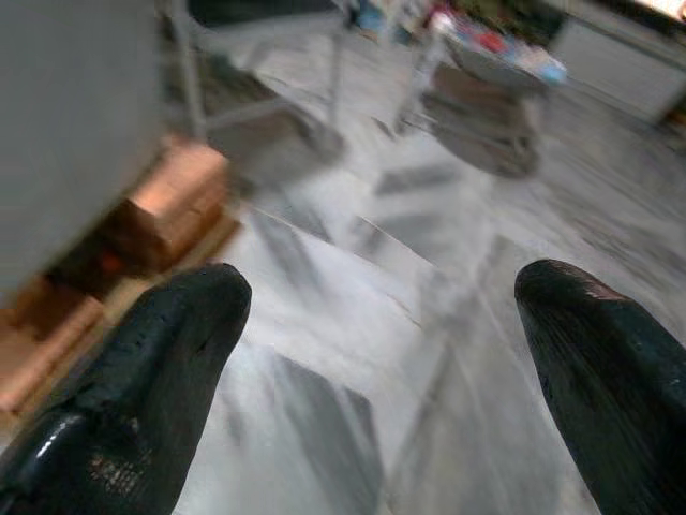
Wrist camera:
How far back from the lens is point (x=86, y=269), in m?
About 0.859 m.
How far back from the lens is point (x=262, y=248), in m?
About 1.011 m.
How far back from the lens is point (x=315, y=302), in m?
About 0.960 m.
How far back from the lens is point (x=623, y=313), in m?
About 0.069 m.
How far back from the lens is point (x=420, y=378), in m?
About 0.916 m.
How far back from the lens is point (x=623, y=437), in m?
About 0.065 m.
